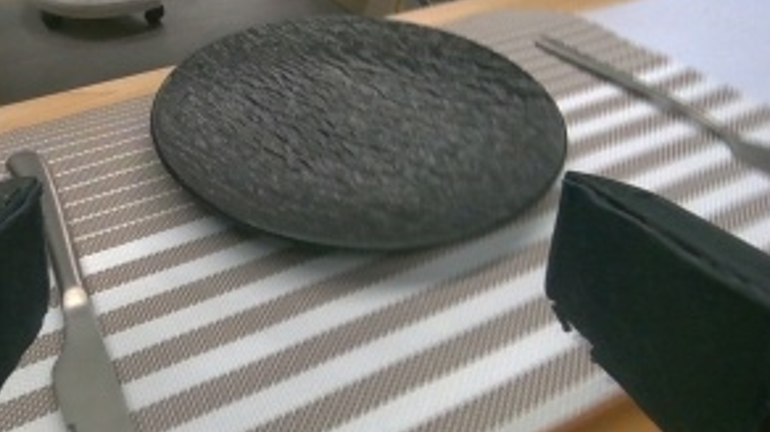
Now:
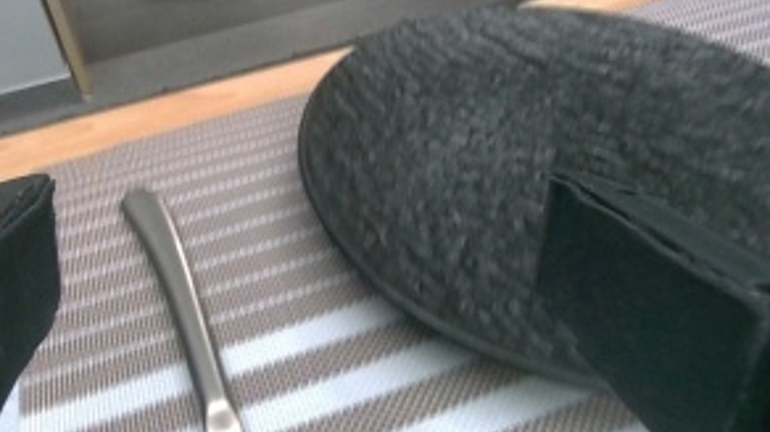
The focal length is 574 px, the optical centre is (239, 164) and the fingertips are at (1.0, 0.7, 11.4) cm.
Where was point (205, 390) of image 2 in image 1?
[65, 284]
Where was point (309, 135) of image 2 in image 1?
[162, 103]
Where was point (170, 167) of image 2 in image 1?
[52, 139]
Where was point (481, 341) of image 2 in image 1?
[294, 233]
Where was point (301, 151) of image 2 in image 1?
[153, 114]
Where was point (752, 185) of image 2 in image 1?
[483, 136]
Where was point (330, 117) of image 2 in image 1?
[180, 90]
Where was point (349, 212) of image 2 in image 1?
[186, 153]
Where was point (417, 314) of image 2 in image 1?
[245, 222]
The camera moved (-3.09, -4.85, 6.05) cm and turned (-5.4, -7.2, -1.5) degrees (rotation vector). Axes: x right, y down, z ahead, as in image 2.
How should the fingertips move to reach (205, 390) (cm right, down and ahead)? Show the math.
In image 1: (65, 284)
Lens distortion: small
Corrected for the turn = (65, 284) rotated by (5.4, 7.2, 1.5) degrees = (141, 222)
Disparity in y = 222 − 390 = -168 px
Pixels from centre = 222 − 164 = 58 px
Depth = (focal length × move down − pixels from centre × move ahead) ÷ disparity = (574 × (-4.85) − 58 × 6.05) ÷ (-168) = (-2783.9 − 350.9) ÷ (-168) = -3134.8 ÷ (-168) = 18.7 cm
Right of the camera = (x − centre x) × depth ÷ focal length = (205 − 239) × 18.7 ÷ 574 = -1.1 cm
Down from the camera = (y − centre y) × depth ÷ focal length = (390 − 164) × 18.7 ÷ 574 = 7.4 cm
Offset = (right, down, depth) − fingertips = (-1.1, 7.4, 18.7) − (1.0, 0.7, 11.4) = (-2.1, 6.7, 7.3) cm
Between the fingers? no
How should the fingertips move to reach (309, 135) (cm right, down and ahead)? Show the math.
In image 1: (162, 103)
Lens distortion: small
Corrected for the turn = (162, 103) rotated by (5.4, 7.2, 1.5) degrees = (236, 47)
Disparity in y = 47 − 135 = -88 px
Pixels from centre = 47 − 164 = -117 px
Depth = (focal length × move down − pixels from centre × move ahead) ÷ disparity = (574 × (-4.85) − (-117) × 6.05) ÷ (-88) = (-2783.9 − (-707.85)) ÷ (-88) = -2076.05 ÷ (-88) = 23.6 cm
Right of the camera = (x − centre x) × depth ÷ focal length = (309 − 239) × 23.6 ÷ 574 = 2.9 cm
Down from the camera = (y − centre y) × depth ÷ focal length = (135 − 164) × 23.6 ÷ 574 = -1.2 cm
Offset = (right, down, depth) − fingertips = (2.9, -1.2, 23.6) − (1.0, 0.7, 11.4) = (1.9, -1.9, 12.2) cm
Between the fingers? no
